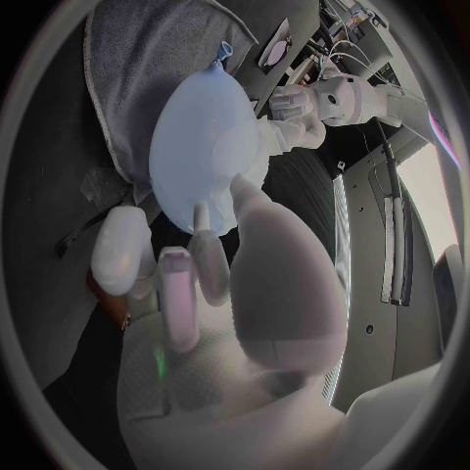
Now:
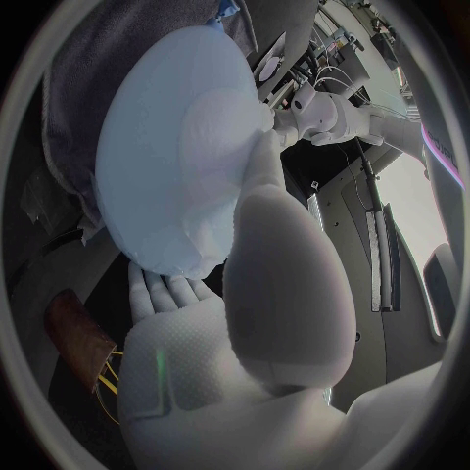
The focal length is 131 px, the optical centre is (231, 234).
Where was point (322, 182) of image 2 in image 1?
[349, 163]
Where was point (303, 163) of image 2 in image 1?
[328, 141]
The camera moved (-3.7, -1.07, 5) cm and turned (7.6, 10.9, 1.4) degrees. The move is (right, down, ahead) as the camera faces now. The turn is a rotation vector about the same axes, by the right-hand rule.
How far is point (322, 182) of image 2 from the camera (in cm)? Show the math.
Match in image 1: (349, 163)
Lens distortion: too large to triangulate
Estimated depth: about 239.2 cm
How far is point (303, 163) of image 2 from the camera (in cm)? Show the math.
Match in image 1: (328, 141)
Lens distortion: too large to triangulate
Estimated depth: about 232.4 cm
